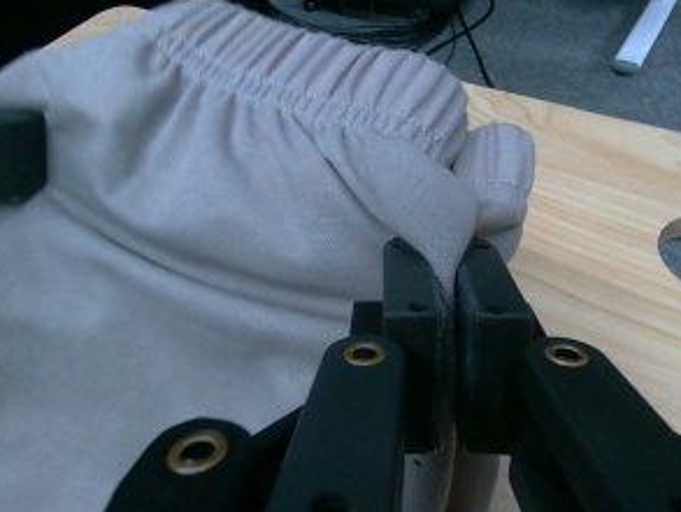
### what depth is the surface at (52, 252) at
0.132 meters.

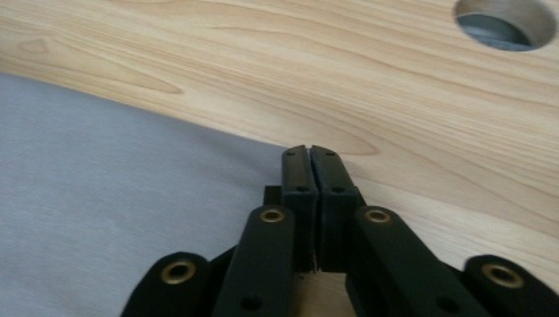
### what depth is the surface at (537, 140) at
0.119 meters.

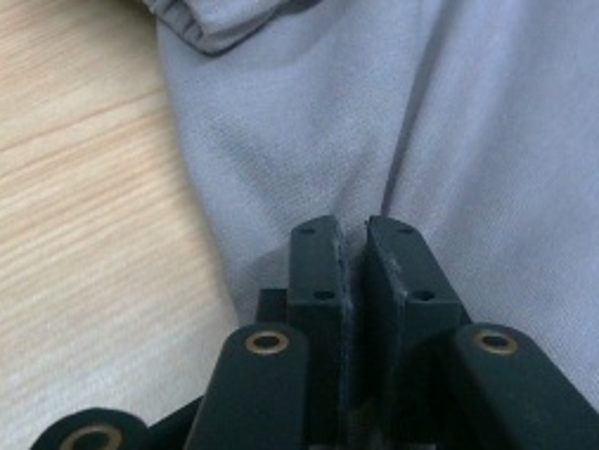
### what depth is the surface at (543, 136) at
0.130 meters.

